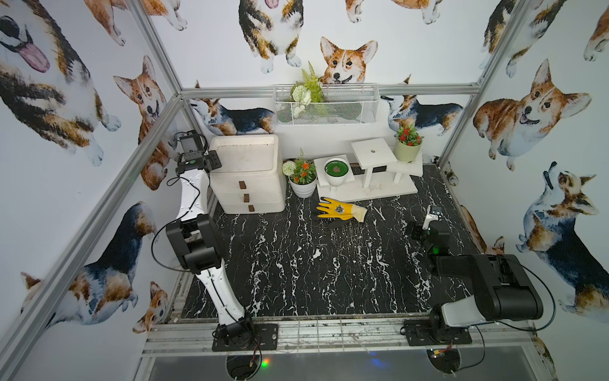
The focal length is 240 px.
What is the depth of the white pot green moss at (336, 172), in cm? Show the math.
Physical size ≈ 11.6 cm
Endpoints: (336, 157), (336, 186)
Size in the image = 186 - 157 = 29 px
Distance from the camera = focal length × physical size / size in the image = 240 × 11.6 / 29 = 96.0 cm
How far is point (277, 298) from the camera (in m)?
0.833
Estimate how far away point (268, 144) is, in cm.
99.3
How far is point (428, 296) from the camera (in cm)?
83.3
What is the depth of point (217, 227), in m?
1.023
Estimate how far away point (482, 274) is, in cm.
47.5
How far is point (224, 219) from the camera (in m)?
1.043
